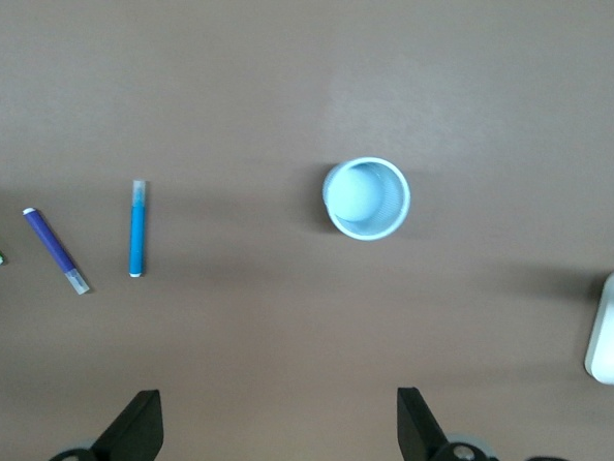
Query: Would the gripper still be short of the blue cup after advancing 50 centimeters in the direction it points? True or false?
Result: False
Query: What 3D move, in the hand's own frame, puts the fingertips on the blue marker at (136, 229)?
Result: Shift 21.0 centimeters left, 4.3 centimeters up and 37.3 centimeters forward.
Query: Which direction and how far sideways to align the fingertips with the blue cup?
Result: Best guess: 9.3 centimeters right.
